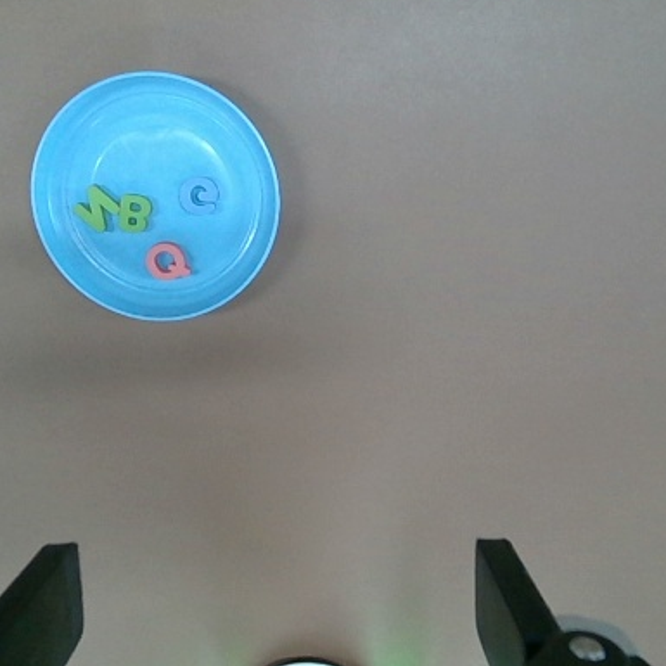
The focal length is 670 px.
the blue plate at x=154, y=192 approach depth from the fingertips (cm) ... 40
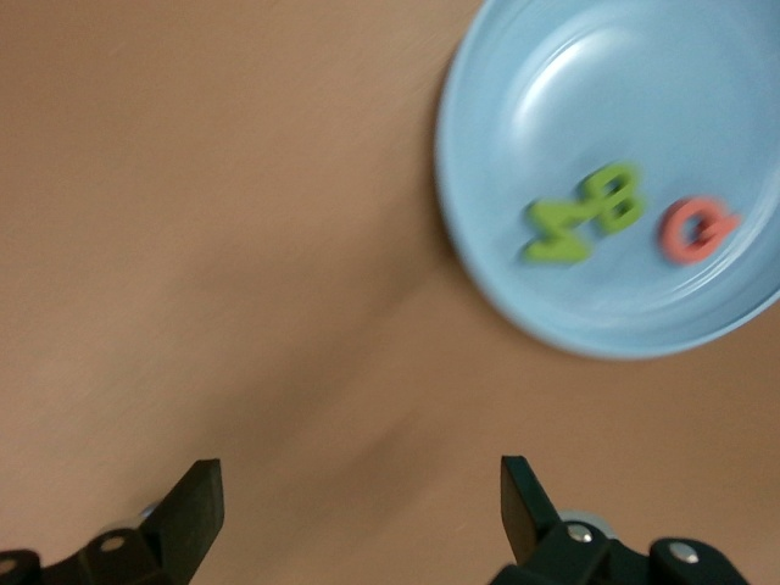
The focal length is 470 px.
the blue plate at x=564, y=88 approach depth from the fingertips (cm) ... 7
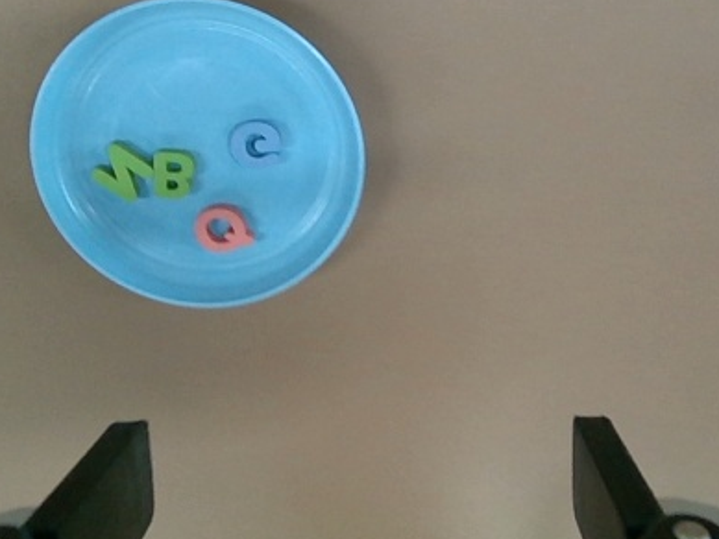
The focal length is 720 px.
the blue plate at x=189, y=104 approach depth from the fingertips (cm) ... 29
